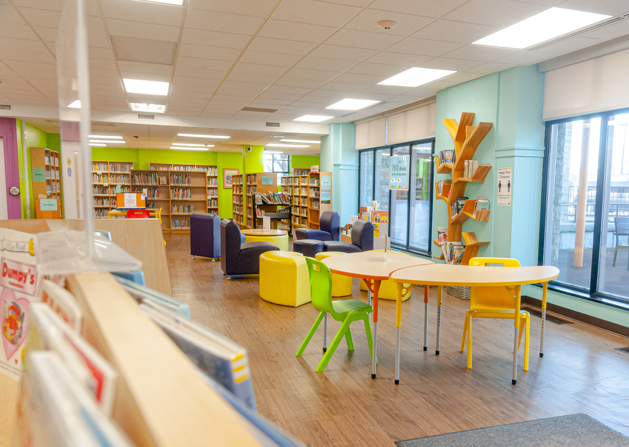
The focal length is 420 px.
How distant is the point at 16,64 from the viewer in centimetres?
486

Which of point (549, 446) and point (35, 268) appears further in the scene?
point (549, 446)

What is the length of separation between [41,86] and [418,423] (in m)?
6.58

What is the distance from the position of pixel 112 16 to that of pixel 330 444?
364 cm

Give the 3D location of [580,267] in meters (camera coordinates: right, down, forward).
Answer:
(3.14, 0.51, 4.91)

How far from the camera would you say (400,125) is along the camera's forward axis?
25.9ft

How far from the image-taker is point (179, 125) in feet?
28.1

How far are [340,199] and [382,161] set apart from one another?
133cm

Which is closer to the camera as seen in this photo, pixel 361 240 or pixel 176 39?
pixel 176 39

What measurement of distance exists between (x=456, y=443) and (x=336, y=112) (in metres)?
6.66

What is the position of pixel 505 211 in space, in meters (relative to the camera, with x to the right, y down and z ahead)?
(2.32, -0.15, 5.07)

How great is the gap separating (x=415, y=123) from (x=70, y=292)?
733cm

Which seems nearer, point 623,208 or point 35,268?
point 35,268

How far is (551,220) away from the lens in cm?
507

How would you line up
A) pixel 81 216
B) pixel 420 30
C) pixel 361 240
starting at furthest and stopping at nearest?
pixel 361 240, pixel 420 30, pixel 81 216

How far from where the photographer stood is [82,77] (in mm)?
719

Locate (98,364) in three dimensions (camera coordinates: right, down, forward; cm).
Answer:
(-19, 12, 36)

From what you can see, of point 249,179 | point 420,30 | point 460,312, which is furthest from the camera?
point 249,179

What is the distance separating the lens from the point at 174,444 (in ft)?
1.02

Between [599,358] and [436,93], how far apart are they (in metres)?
4.23

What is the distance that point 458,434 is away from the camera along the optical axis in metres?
2.41

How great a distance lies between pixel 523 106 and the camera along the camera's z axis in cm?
488

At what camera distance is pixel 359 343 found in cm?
386
